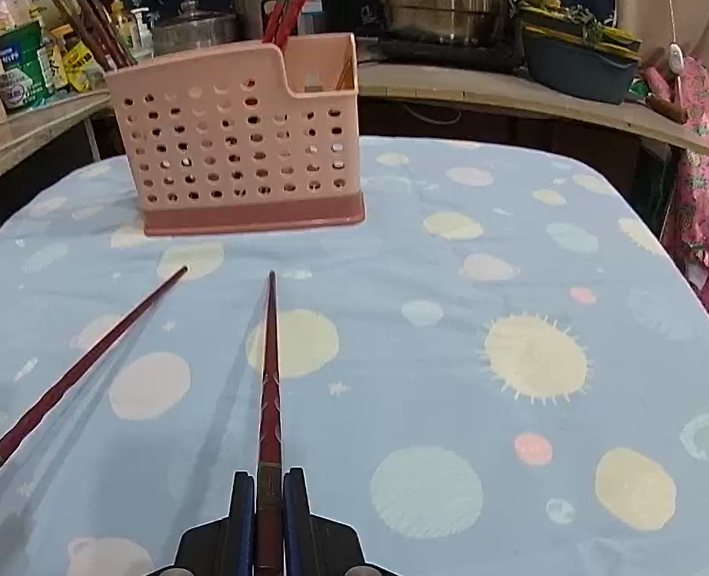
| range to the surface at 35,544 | 15.7 cm |
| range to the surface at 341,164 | 36.2 cm |
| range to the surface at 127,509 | 17.8 cm |
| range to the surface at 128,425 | 21.7 cm |
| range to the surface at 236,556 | 7.4 cm |
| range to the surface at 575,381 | 24.2 cm |
